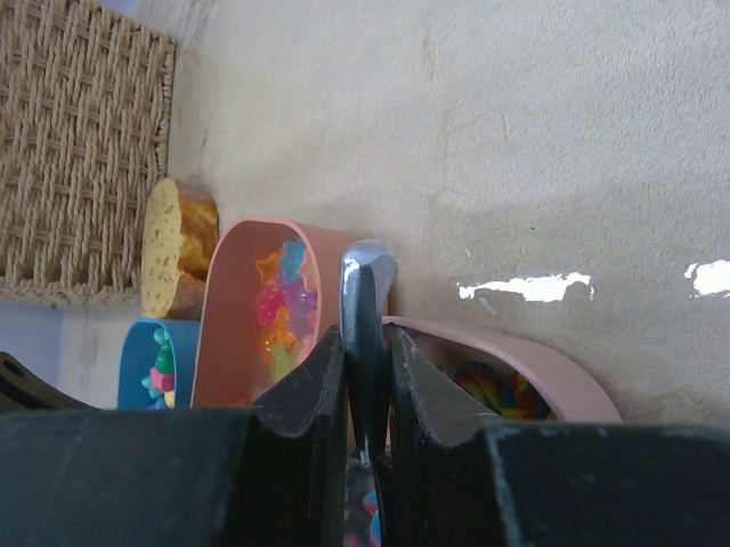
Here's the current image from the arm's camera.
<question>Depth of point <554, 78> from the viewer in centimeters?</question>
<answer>approximately 15.9 cm</answer>
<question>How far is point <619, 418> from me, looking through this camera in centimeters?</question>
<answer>approximately 13.3 cm</answer>
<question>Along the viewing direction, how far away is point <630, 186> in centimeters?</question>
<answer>approximately 13.9 cm</answer>
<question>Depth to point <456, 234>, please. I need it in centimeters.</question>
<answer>approximately 18.3 cm</answer>
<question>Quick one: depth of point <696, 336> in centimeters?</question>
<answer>approximately 12.4 cm</answer>
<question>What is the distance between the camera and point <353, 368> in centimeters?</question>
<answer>approximately 11.6 cm</answer>
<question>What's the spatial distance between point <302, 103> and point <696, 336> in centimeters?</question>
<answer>approximately 22.9 cm</answer>
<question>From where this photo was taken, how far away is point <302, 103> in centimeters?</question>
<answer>approximately 26.6 cm</answer>
